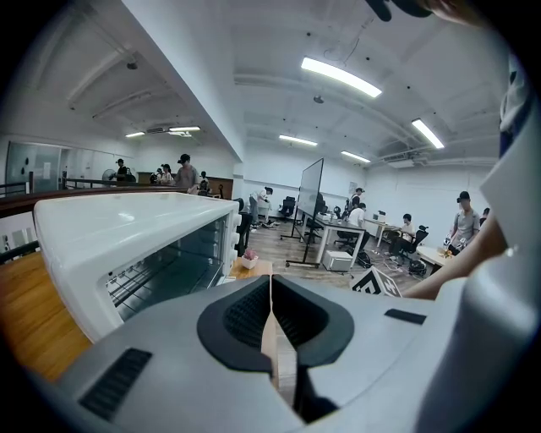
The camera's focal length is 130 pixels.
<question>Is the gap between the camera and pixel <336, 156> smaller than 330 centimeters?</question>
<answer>no</answer>
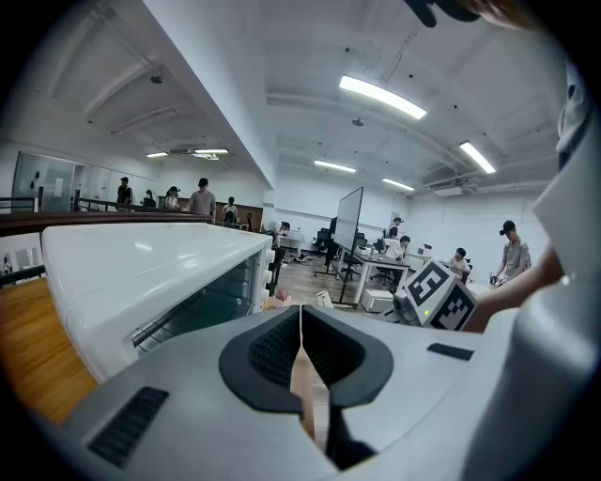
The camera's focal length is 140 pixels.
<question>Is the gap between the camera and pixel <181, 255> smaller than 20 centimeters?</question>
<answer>yes</answer>
